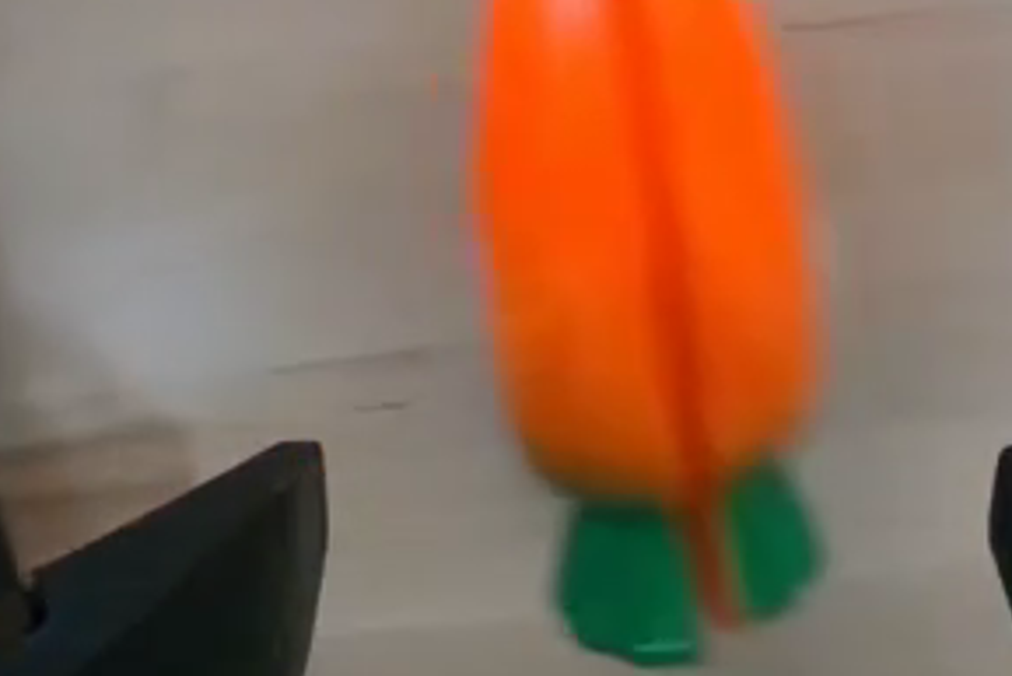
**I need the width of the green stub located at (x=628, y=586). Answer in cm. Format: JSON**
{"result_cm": 1.7}

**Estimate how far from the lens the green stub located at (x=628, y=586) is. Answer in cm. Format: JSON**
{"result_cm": 13.9}

